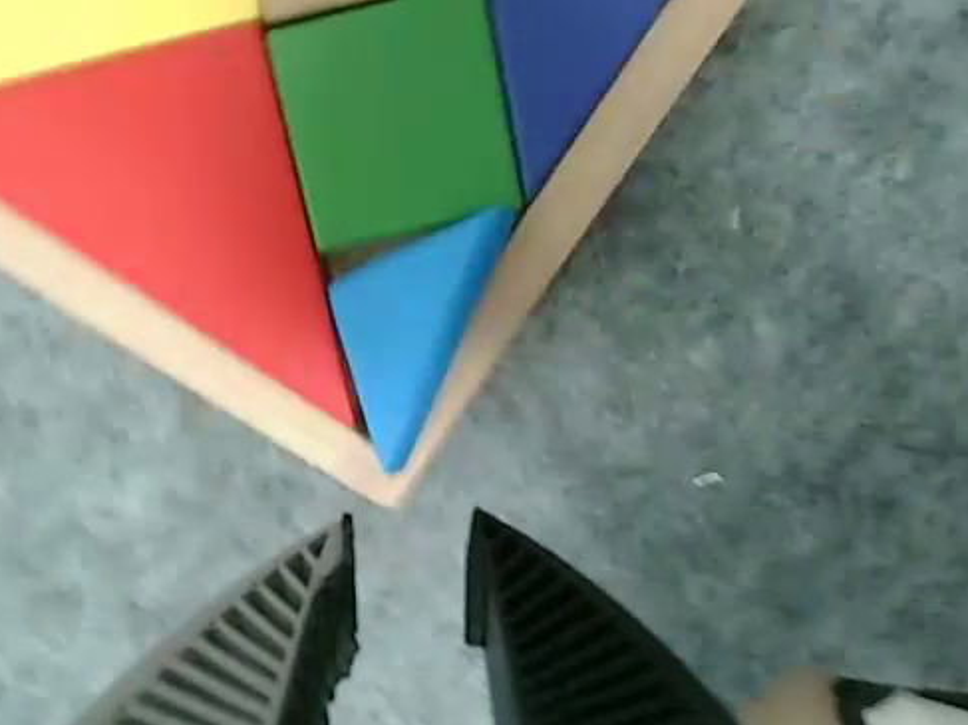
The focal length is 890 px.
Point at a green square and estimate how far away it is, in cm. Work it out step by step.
Position in the image: (390, 88)
Endpoints: (372, 5), (426, 229)
Apparent span = sqrt((426 - 372)**2 + (229 - 5)**2) = 230 px
True span ~ 3.6 cm
Depth = focal length * true span / apparent span = 890 * 3.6 / 230 = 13.9 cm
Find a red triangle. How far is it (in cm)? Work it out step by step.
Position in the image: (148, 157)
Endpoints: (117, 274), (264, 48)
Apparent span = sqrt((264 - 117)**2 + (274 - 48)**2) = 270 px
True span ~ 4.7 cm
Depth = focal length * true span / apparent span = 890 * 4.7 / 270 = 15.5 cm
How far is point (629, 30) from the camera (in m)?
0.144
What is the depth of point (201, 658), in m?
0.097
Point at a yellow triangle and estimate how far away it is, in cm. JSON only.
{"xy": [14, 4], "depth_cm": 14.8}
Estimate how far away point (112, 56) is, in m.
0.148
